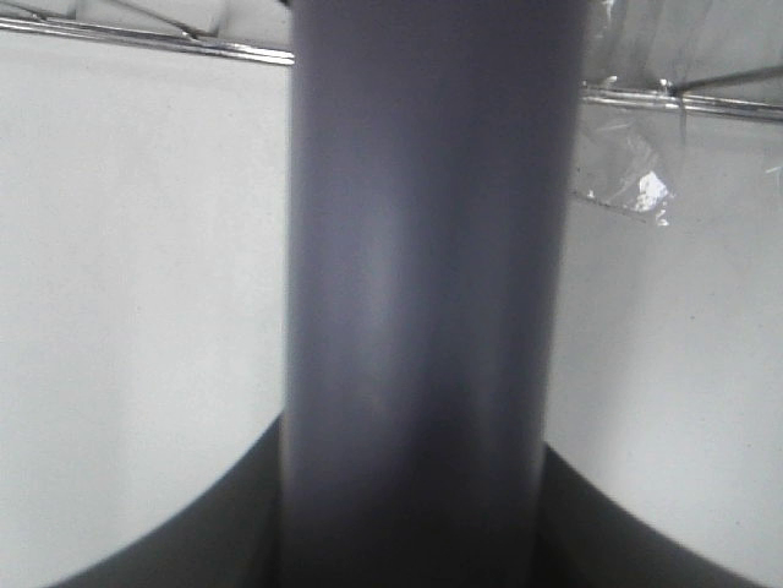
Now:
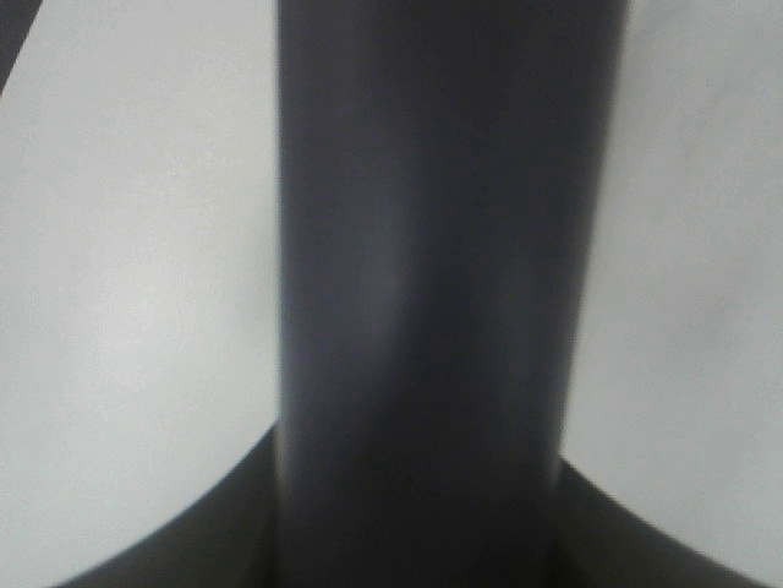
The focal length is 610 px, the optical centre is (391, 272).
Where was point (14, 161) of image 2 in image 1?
out of view
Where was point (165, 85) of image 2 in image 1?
out of view
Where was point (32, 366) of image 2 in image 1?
out of view
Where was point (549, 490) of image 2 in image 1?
on the gripper
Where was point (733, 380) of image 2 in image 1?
hidden
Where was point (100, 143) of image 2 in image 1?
out of view
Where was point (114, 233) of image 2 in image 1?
out of view
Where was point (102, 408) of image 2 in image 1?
out of view
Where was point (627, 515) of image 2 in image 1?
on the gripper
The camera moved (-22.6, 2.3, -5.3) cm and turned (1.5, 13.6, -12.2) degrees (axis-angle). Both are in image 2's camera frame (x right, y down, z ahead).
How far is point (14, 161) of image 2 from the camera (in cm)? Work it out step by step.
In image 1: out of view, so can't triangulate
Depth ≈ 19.3 cm
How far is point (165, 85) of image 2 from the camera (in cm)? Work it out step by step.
In image 1: out of view, so can't triangulate
Depth ≈ 18.9 cm
